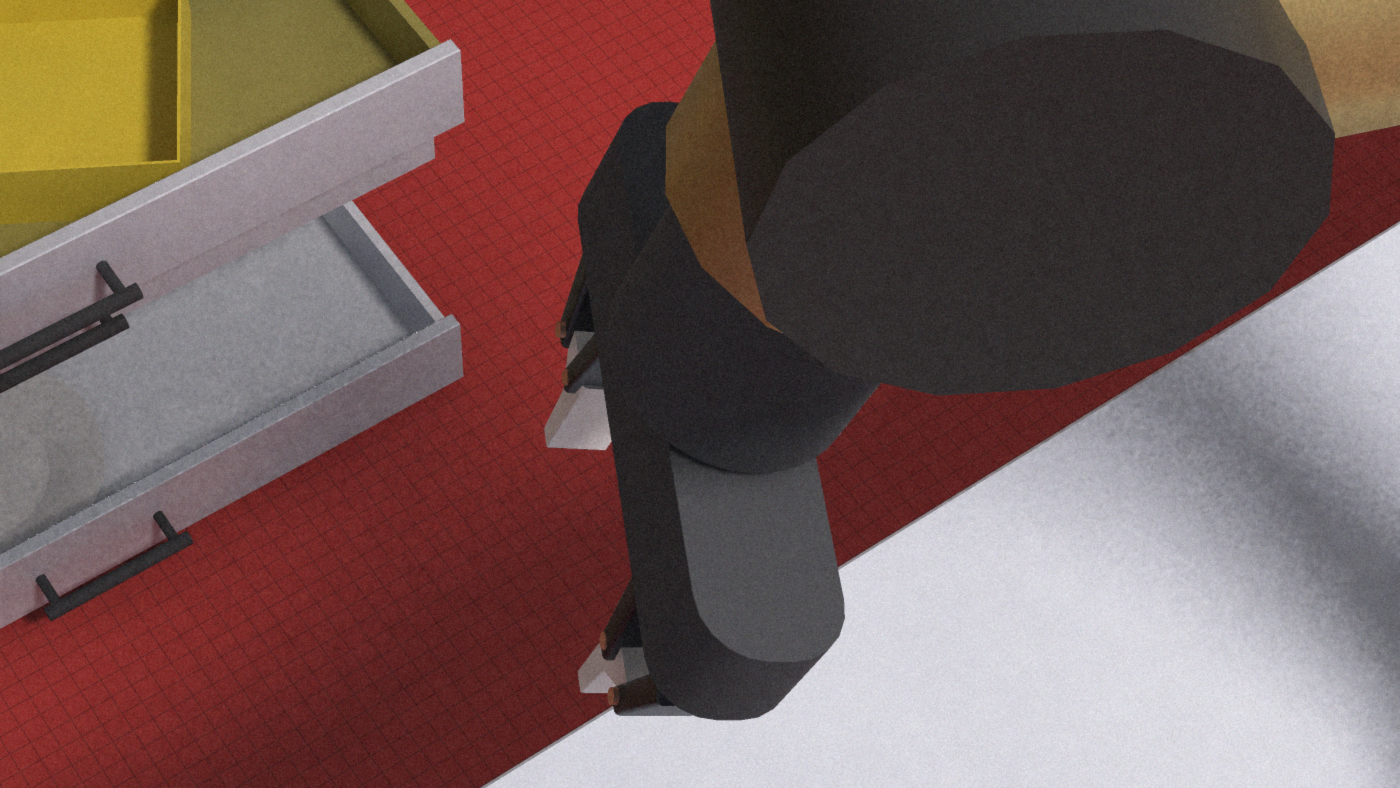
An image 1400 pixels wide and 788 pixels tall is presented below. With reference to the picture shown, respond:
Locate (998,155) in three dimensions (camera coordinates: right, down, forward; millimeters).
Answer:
(51, -41, 422)

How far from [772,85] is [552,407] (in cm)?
151.2

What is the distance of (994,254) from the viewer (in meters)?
0.446

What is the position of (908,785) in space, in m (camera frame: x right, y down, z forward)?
(0.085, 0.160, 1.004)

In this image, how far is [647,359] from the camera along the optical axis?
1.803 feet

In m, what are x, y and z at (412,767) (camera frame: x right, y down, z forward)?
(-0.205, 0.266, 1.756)

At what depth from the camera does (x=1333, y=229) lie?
2.066 m

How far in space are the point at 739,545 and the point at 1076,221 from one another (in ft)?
0.475

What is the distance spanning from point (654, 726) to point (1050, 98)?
25.05 inches

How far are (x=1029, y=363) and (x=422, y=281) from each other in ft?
5.076

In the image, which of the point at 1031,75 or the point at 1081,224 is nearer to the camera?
the point at 1031,75

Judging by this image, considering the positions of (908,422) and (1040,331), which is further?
(908,422)

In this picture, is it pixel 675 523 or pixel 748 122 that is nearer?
pixel 748 122

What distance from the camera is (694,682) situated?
21.88 inches

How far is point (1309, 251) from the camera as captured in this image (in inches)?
80.76

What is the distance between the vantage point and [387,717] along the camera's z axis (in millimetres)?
1777

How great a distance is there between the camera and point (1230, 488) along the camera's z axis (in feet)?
3.580

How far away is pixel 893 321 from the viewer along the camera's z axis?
460 millimetres

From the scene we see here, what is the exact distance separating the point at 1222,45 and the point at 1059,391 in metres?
1.571

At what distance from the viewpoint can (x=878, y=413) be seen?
6.372 ft

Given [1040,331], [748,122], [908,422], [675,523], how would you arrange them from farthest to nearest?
1. [908,422]
2. [675,523]
3. [1040,331]
4. [748,122]

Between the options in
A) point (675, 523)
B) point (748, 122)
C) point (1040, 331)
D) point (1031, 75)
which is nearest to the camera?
point (1031, 75)

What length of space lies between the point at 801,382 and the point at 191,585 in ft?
4.485
